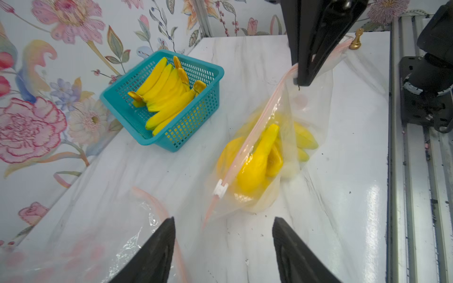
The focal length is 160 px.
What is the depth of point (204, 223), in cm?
28.7
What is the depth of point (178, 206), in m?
0.345
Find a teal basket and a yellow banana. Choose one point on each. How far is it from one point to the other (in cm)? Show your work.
Teal basket: pixel (173, 136), depth ≈ 37.7 cm
Yellow banana: pixel (167, 112), depth ≈ 41.8 cm
Gap in the image plane ≈ 6.5 cm
Depth gap = 41.8 - 37.7 = 4.1 cm
Straight-line distance = √(gap in the image plane² + depth gap²) = √(6.5² + 4.1²) = 7.7 cm
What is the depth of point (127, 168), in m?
0.442
